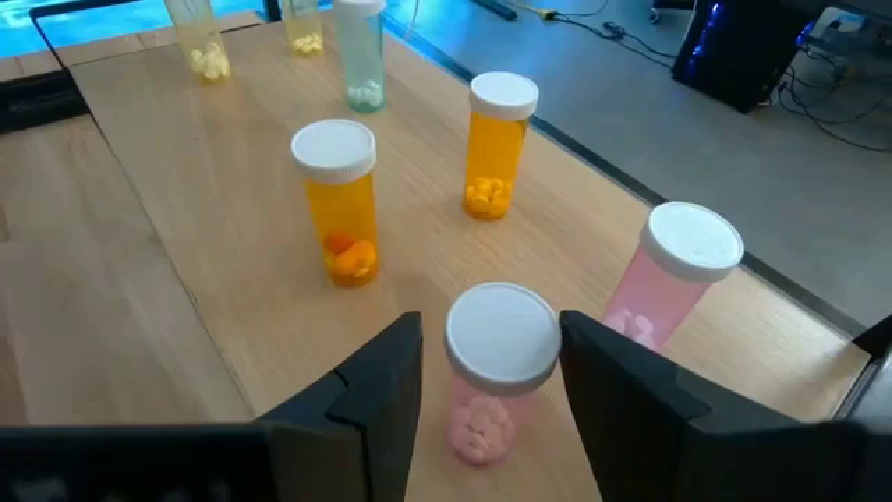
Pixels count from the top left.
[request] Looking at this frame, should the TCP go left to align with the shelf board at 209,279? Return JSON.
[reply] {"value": true}
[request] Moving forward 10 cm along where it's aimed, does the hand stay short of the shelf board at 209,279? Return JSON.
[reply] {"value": false}
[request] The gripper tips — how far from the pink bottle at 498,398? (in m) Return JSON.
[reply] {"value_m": 0.017}
